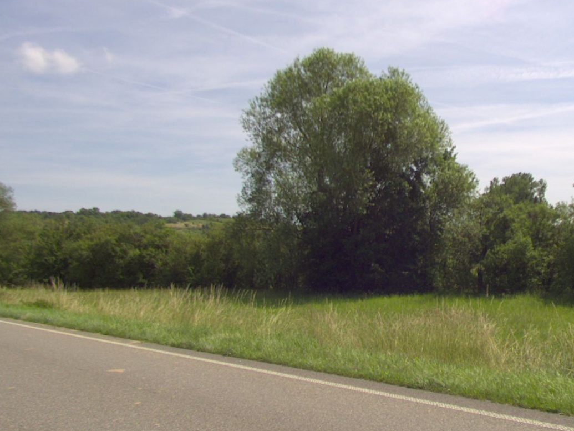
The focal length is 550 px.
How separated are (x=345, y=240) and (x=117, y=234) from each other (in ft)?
85.3

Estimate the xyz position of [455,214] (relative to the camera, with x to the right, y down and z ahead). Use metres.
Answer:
(10.01, -0.11, 32.00)

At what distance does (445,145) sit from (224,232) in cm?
2017

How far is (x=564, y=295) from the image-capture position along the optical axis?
85.8ft

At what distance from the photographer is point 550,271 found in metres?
29.2

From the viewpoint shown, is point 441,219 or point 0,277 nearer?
point 441,219

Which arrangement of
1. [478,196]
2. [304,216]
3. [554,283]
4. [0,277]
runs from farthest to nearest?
[0,277]
[304,216]
[478,196]
[554,283]

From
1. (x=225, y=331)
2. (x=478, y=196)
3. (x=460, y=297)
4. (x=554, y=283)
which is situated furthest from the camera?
(x=478, y=196)

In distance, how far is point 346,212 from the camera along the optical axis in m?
32.6

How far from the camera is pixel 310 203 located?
116 ft

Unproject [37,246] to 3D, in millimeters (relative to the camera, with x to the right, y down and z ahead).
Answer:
(-25364, 3311, 62005)

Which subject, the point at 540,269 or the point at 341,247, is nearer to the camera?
the point at 540,269

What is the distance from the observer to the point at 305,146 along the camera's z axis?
35.9 metres

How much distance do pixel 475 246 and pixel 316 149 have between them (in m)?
10.7

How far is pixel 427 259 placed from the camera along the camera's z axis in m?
32.3

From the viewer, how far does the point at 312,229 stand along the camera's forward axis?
33840 millimetres

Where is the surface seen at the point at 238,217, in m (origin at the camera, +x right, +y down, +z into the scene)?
(-3.18, 0.20, 38.82)

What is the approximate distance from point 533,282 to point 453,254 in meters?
6.97

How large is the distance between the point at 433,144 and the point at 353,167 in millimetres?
6234

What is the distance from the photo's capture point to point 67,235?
5874 cm

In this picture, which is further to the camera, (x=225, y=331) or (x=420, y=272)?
(x=420, y=272)

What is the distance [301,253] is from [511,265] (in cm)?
1392

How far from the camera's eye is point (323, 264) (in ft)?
111
